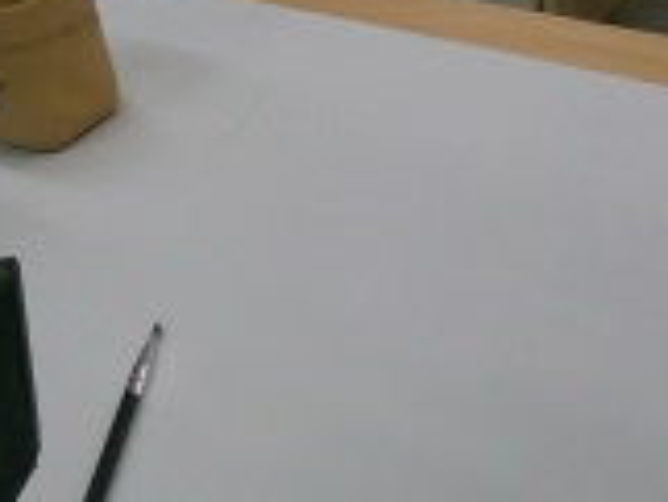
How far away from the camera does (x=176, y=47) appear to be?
53.2cm

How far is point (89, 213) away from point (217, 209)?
0.190 ft

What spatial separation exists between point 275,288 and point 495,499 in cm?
12.6

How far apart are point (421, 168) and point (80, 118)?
171 millimetres

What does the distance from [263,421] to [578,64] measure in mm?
307

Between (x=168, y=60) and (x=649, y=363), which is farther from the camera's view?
(x=168, y=60)

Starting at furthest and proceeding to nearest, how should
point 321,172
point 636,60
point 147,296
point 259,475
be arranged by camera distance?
1. point 636,60
2. point 321,172
3. point 147,296
4. point 259,475

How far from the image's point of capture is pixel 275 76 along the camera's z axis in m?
0.492

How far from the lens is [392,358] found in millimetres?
315

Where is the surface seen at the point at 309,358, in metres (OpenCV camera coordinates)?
(-0.009, 0.038, 0.319)

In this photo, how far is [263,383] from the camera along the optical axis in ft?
1.027

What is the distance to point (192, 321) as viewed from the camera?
34.1 centimetres

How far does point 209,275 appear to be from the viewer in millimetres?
362

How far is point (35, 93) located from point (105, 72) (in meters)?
0.039

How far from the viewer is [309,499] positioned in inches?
10.76

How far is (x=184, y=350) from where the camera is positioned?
0.329 m

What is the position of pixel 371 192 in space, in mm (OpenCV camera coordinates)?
(17, -26, 396)

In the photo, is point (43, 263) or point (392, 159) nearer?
point (43, 263)

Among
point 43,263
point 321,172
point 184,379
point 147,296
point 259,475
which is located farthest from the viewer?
point 321,172

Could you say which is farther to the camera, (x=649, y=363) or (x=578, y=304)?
(x=578, y=304)

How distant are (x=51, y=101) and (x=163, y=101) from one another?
0.065 meters

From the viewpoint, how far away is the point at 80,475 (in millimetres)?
289

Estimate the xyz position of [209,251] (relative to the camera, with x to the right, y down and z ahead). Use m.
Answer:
(-0.051, 0.000, 0.375)
